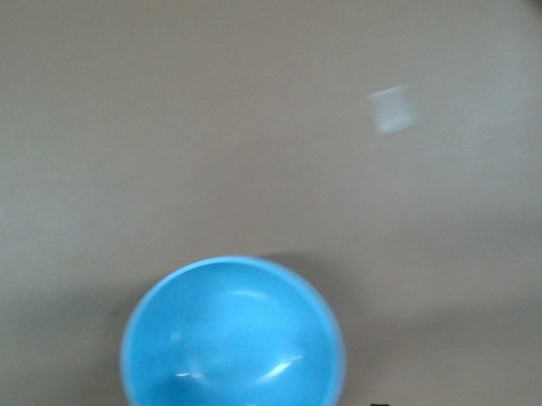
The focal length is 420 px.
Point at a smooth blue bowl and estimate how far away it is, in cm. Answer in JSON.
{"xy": [233, 354], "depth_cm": 30.3}
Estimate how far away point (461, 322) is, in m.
0.309
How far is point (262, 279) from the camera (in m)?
0.277
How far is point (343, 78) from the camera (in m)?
0.294
